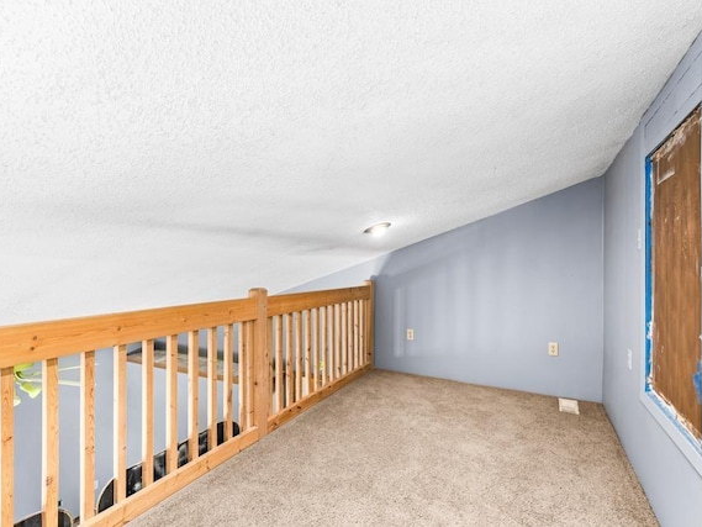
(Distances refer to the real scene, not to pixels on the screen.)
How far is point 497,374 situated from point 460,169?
204cm

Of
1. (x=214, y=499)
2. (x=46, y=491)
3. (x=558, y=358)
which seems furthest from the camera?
(x=558, y=358)

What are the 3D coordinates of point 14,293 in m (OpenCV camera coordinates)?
(-1.81, 0.16, 2.17)

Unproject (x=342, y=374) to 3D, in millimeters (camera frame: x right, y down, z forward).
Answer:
(-72, 943, 3447)

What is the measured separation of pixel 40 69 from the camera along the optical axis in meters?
0.88

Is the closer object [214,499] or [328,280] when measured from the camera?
[214,499]

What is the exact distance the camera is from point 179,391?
4.48 m

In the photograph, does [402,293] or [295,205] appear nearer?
[295,205]

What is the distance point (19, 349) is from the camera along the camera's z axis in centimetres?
129

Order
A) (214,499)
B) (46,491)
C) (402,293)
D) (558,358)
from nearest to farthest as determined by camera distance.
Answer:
(46,491)
(214,499)
(558,358)
(402,293)

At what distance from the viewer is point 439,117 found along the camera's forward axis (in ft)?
5.01

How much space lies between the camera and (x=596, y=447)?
232cm

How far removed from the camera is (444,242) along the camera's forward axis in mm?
3644

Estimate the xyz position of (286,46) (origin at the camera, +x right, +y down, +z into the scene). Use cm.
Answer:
(-16, -53, 100)

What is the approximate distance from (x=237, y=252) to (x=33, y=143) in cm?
163

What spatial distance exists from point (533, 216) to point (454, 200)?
100cm

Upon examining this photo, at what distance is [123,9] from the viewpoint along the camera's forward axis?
2.60ft

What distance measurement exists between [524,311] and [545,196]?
3.09ft

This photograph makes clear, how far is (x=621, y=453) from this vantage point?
2237mm

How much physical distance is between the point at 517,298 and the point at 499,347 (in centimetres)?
45

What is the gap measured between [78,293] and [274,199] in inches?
57.3

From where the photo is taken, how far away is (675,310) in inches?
61.4

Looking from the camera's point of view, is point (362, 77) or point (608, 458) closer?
point (362, 77)
